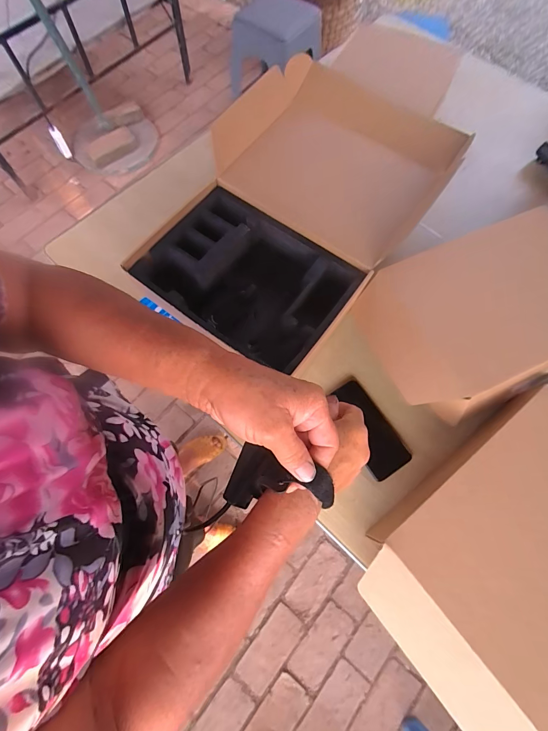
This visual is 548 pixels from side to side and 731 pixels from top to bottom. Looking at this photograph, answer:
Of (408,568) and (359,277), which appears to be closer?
(408,568)

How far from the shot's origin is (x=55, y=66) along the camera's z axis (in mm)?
1458

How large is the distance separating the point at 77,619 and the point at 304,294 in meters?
0.508

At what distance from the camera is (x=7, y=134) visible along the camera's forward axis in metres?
1.661

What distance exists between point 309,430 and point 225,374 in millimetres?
82

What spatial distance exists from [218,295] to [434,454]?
1.560ft

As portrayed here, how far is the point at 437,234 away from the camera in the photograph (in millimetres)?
759

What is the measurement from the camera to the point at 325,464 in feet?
0.850

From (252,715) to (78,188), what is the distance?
7.674ft

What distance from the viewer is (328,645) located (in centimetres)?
108.0

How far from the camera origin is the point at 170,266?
0.615 meters

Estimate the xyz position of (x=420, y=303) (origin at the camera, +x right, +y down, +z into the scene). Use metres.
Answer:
(0.254, -0.108, 0.572)

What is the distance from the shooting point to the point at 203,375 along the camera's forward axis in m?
0.230

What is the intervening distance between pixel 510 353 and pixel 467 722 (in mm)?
491

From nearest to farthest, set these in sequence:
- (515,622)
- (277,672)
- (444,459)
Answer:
1. (515,622)
2. (444,459)
3. (277,672)

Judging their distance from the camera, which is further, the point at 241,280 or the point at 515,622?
the point at 241,280

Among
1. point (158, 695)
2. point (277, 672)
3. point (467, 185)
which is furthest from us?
point (277, 672)

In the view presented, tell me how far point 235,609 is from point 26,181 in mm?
2250

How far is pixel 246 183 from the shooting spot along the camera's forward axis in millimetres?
652

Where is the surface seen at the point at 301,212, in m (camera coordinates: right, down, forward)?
(0.056, -0.309, 0.666)

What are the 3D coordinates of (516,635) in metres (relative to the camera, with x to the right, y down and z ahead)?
(0.293, 0.326, 0.399)

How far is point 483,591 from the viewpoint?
1.383ft

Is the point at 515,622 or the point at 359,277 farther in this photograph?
the point at 359,277
